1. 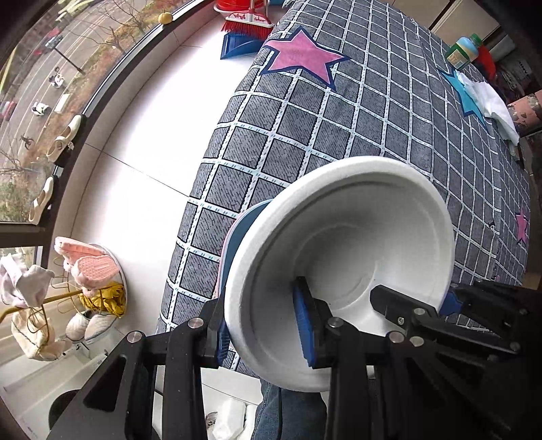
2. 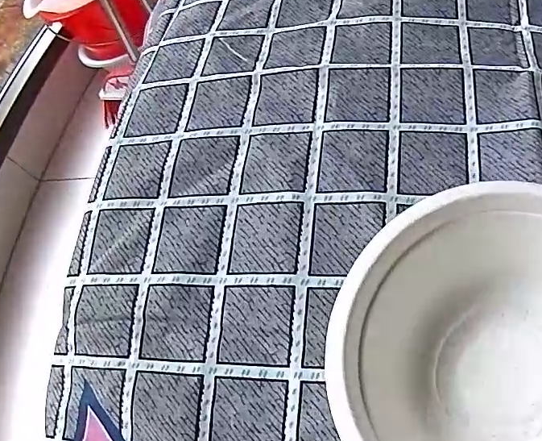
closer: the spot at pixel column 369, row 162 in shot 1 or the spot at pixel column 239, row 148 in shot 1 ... spot at pixel column 369, row 162 in shot 1
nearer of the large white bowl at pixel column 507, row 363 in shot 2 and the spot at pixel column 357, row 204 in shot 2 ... large white bowl at pixel column 507, row 363 in shot 2
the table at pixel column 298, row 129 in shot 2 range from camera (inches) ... 11.5
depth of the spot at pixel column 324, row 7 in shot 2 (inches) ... 13.3
